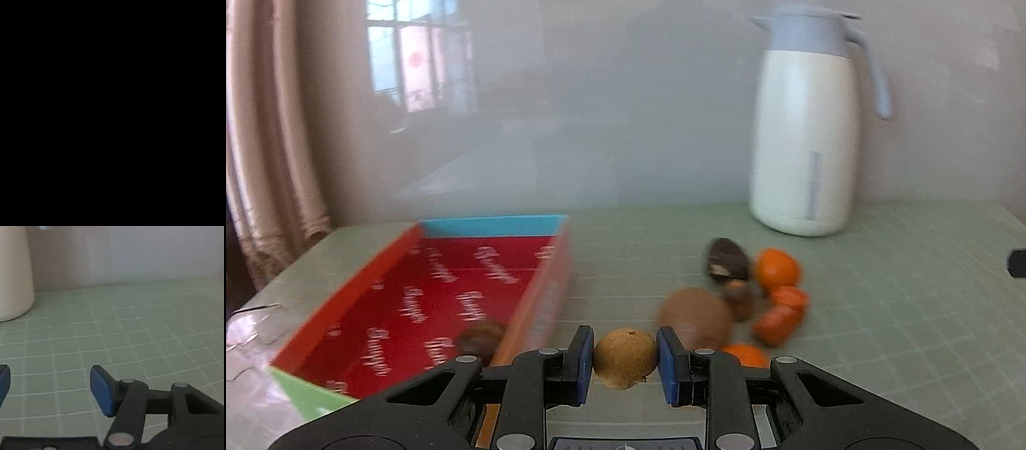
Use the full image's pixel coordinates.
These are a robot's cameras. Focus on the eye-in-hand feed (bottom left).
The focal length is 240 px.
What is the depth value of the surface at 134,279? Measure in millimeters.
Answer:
557 millimeters
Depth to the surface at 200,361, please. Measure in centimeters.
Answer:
33.2 centimeters
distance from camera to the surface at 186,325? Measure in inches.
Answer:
16.0 inches
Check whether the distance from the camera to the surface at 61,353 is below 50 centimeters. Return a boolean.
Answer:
true
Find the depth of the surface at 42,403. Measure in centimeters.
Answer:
25.9 centimeters
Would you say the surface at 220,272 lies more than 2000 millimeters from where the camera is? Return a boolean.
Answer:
false
